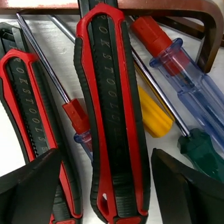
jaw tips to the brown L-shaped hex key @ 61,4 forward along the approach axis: 5.0 centimeters
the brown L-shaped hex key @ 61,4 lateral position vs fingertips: Left: 2.5 centimeters
